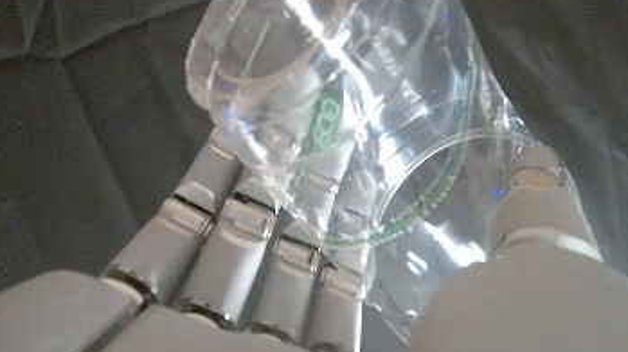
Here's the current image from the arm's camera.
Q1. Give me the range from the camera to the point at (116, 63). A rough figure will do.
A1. 49 cm.

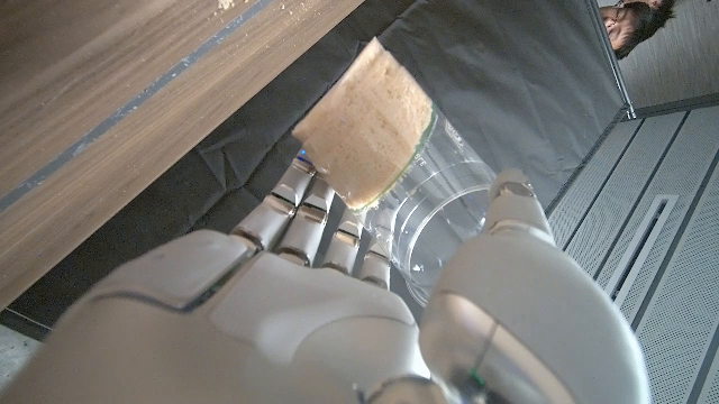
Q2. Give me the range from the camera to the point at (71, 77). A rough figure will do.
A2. 16 cm.

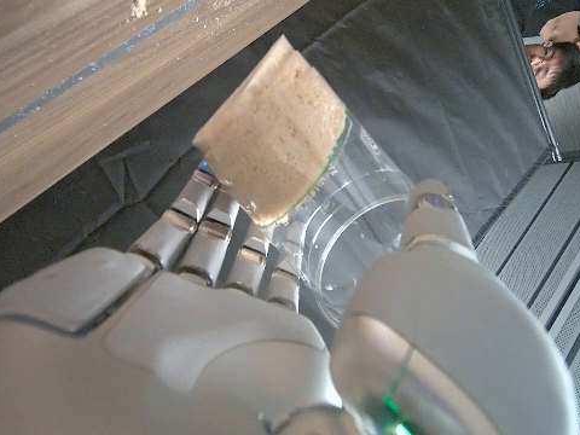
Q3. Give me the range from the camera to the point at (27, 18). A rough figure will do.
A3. 16 cm.

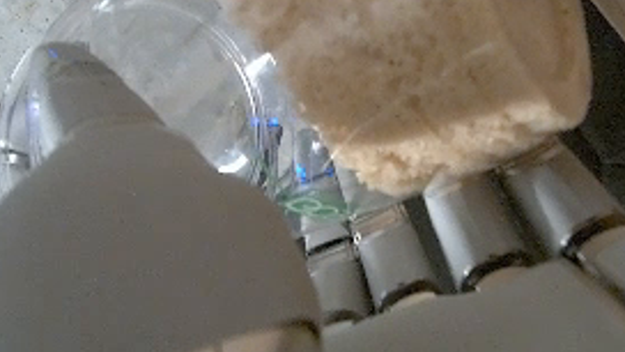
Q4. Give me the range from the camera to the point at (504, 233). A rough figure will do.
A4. 10 cm.

